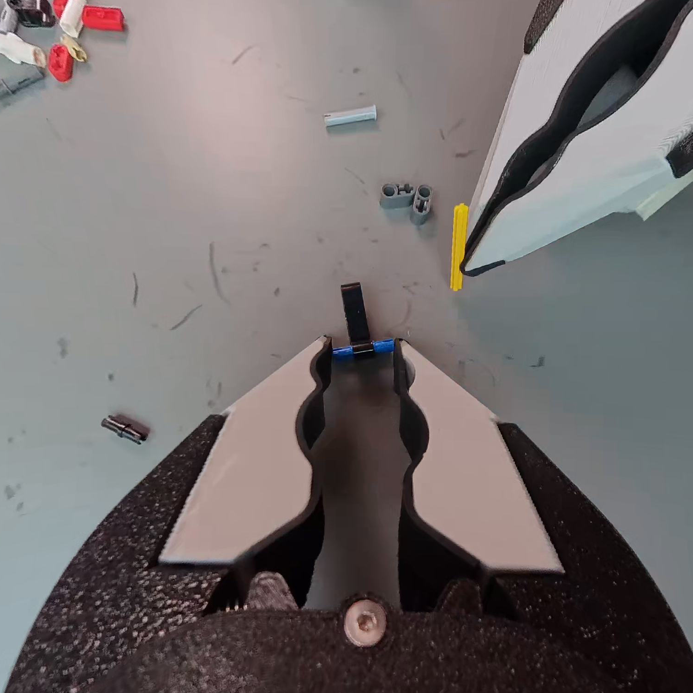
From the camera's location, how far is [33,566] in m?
0.132

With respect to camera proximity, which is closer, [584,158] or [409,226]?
[584,158]

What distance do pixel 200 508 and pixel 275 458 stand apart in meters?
0.018

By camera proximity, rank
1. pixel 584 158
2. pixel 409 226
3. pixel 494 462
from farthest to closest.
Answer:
pixel 409 226 > pixel 584 158 > pixel 494 462

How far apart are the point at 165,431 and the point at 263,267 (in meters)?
0.078

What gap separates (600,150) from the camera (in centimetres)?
10.7

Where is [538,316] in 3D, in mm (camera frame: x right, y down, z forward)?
(84, -12, 161)

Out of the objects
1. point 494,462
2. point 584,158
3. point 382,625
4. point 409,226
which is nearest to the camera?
point 382,625

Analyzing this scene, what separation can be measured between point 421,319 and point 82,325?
13.9 cm

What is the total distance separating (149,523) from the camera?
6.8cm

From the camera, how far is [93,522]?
0.448 ft

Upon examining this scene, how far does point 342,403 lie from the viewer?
15.0 centimetres

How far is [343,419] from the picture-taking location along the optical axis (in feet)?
0.486

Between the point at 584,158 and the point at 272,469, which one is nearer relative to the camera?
the point at 272,469

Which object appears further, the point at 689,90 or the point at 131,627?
the point at 689,90

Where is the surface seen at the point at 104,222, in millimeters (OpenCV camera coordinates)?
(-102, -51, 170)

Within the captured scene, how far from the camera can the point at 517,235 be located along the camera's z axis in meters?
0.129

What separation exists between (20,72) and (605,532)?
271mm

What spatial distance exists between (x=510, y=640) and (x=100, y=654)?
5.6cm

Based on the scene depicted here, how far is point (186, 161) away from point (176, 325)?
7.6 centimetres

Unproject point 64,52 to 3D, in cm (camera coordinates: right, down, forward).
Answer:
(-12.5, -12.9, 18.7)

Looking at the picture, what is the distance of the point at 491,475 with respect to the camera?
0.076 meters

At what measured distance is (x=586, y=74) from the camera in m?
0.117
